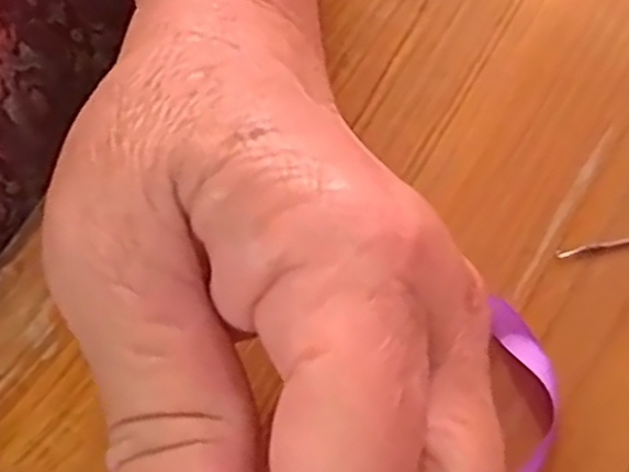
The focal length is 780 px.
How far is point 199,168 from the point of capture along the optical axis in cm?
12.3

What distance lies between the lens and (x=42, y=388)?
0.232 metres

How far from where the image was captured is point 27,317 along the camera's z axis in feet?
0.790

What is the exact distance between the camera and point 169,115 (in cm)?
13.2

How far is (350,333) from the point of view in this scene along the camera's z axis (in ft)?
0.361

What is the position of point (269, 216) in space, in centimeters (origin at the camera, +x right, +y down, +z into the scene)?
(-0.6, -0.3, 11.8)

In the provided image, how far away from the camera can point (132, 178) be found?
12.7 cm

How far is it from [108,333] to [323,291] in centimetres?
3.6

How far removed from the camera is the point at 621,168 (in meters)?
0.222

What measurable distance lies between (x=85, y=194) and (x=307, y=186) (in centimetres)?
3.6

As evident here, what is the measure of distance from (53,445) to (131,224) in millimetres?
125

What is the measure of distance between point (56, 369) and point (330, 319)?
0.145m

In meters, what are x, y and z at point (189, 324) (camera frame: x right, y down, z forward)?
(-0.019, 0.014, 0.127)

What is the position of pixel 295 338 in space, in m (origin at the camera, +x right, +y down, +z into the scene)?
(-0.002, 0.014, 0.112)

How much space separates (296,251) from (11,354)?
151mm

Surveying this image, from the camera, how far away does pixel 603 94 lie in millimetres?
231

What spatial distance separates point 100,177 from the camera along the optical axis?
130 millimetres

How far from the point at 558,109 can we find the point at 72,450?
0.169 m
